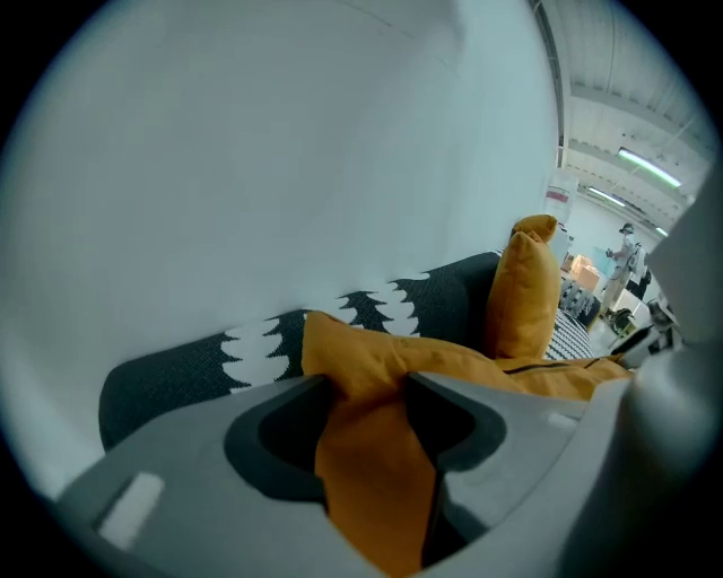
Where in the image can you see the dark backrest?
[193,362]

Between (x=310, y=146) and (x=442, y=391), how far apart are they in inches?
6.34

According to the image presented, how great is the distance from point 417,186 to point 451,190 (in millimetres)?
76

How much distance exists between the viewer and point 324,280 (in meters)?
0.150

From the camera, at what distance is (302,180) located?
0.331 feet

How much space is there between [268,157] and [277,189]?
0.021 m

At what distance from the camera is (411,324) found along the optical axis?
0.590ft

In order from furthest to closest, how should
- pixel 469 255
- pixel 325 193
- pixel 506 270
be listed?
pixel 469 255 → pixel 506 270 → pixel 325 193

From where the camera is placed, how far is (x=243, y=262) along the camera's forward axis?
102 millimetres

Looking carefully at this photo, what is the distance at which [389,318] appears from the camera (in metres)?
0.170

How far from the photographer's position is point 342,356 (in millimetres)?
96

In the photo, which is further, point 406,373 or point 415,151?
point 415,151

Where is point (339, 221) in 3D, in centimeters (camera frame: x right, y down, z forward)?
(-2.0, -5.5, 13.2)

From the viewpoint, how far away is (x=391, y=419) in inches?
3.33

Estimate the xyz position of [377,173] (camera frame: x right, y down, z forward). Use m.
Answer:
(0.012, -0.101, 0.130)

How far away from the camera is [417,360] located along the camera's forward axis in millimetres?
98

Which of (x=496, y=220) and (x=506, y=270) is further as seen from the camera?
(x=496, y=220)

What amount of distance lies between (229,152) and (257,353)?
0.137 metres
